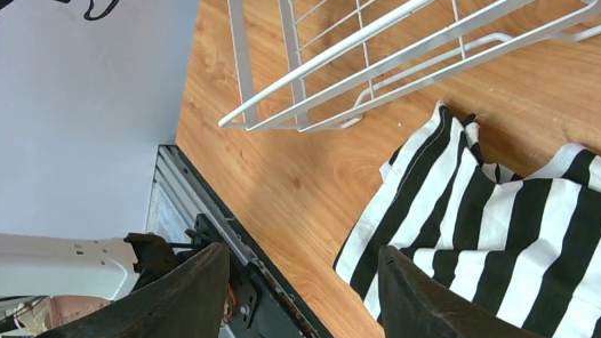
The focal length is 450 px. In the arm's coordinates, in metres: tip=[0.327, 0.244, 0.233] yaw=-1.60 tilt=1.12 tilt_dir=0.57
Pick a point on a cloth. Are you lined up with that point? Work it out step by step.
Cloth: at (574, 249)
Going straight down, the gripper lands at: (556, 222)
Gap right in the image ~ 0.010 m
Gap up in the image ~ -0.016 m
Image right, in the arm's axes = (cos(yaw), sin(yaw)) = (cos(-1.60), sin(-1.60)) = (-0.029, -1.000)
Image up, in the arm's axes = (-sin(yaw), cos(yaw)) = (1.000, -0.029)
Move = gap right * image right + gap up * image up = 0.010 * (-0.029, -1.000) + (-0.016) * (1.000, -0.029) = (-0.016, -0.010) m
Goal = tip + move = (0.327, 0.244) + (-0.016, -0.010) = (0.311, 0.234) m
Length of the move = sqrt((-0.016)**2 + (-0.010)**2) = 0.019 m
Lined up (within 0.02 m)? 0.019 < 0.02, so yes
